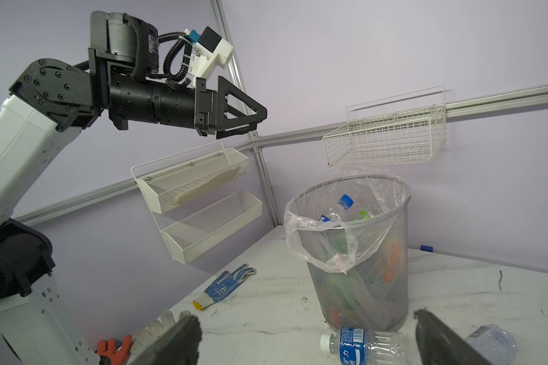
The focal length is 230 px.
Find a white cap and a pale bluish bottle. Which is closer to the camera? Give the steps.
White cap: pixel (324, 340), depth: about 46.5 cm
Pale bluish bottle: pixel (365, 349), depth: about 42.1 cm
Depths: 42.1 < 46.5
Closer to the camera: pale bluish bottle
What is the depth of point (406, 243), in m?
0.453
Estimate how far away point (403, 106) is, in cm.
61.6
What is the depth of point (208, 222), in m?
0.856
